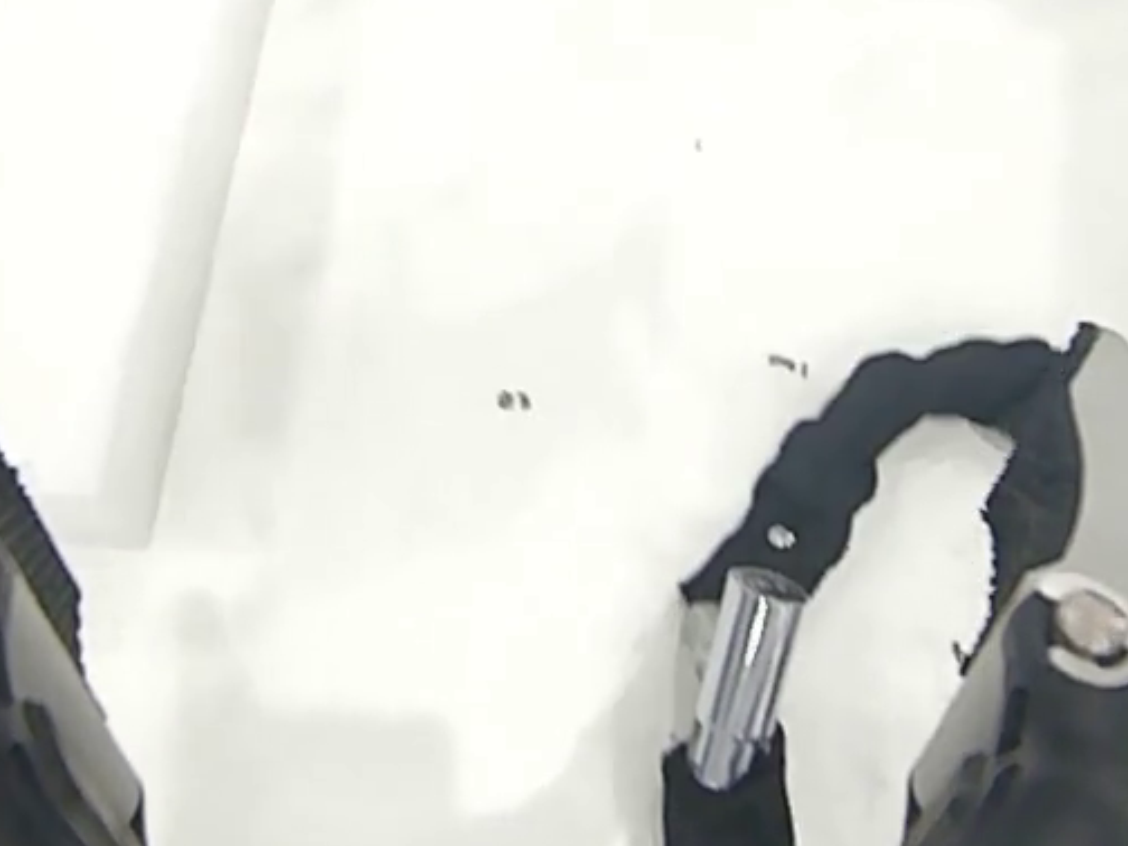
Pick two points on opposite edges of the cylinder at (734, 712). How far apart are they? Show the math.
Physical size ≈ 5.1 cm
Endpoints: (716, 791), (768, 571)
Apparent size = √((768 − 716)² + (791 − 571)²) = 226 px
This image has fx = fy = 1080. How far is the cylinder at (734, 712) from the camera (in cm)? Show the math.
Depth = focal length × physical size / apparent size = 1080 × 5.1 / 226 = 24.4 cm
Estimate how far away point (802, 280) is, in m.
0.328
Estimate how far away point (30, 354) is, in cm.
26.8
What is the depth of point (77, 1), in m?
0.325
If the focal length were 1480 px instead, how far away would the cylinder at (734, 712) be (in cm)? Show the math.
Depth = focal length × physical size / apparent size = 1480 × 5.1 / 226 = 33.4 cm
